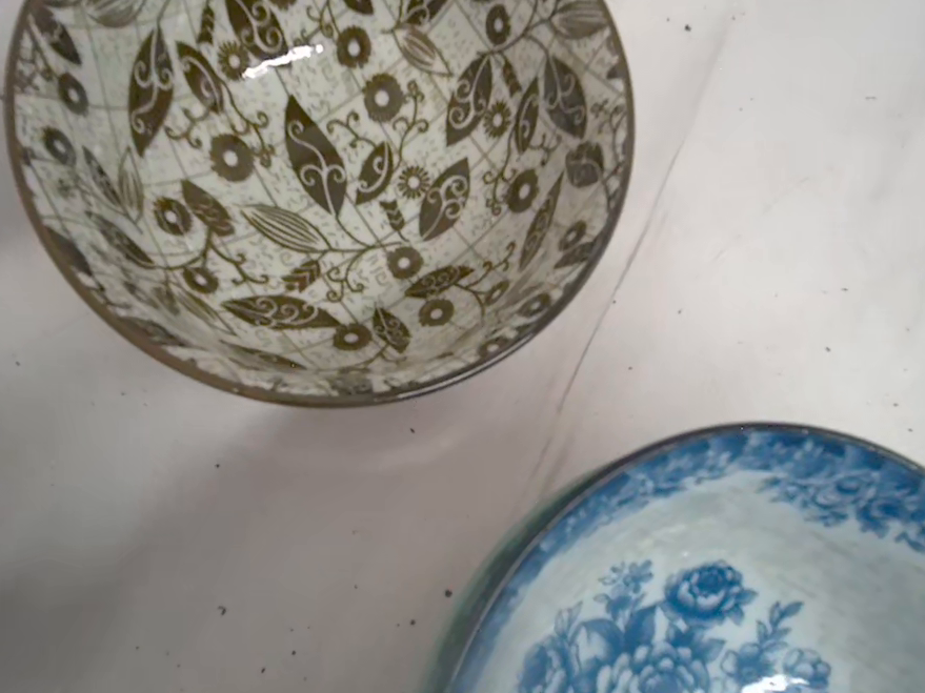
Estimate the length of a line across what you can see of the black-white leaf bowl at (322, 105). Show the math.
Physical size ≈ 11.7 cm
Edge pixels: (13, 159), (626, 71)
Apparent size = √((626 − 13)² + (159 − 71)²) = 619 px
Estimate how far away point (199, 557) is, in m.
0.164
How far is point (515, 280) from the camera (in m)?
0.158
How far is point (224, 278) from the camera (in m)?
0.165
